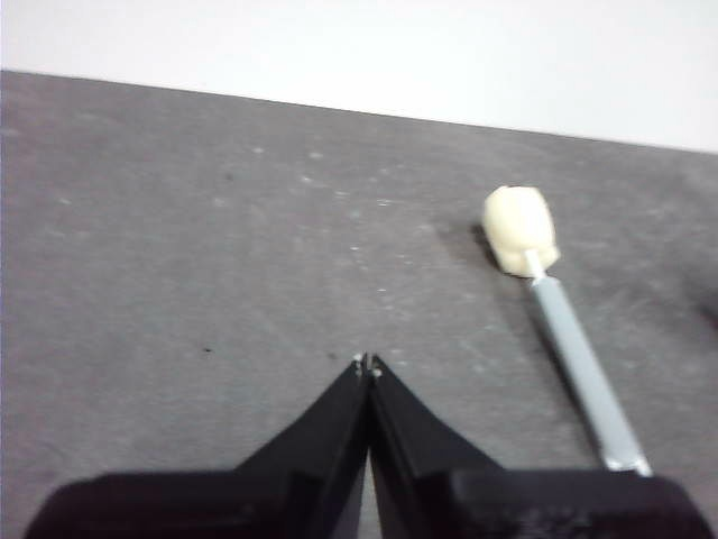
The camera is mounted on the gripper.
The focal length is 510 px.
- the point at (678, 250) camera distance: 53.6 centimeters
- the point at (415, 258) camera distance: 43.0 centimeters
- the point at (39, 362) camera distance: 26.9 centimeters
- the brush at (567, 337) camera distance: 33.4 centimeters
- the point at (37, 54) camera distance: 65.7 centimeters
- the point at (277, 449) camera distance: 8.5 centimeters
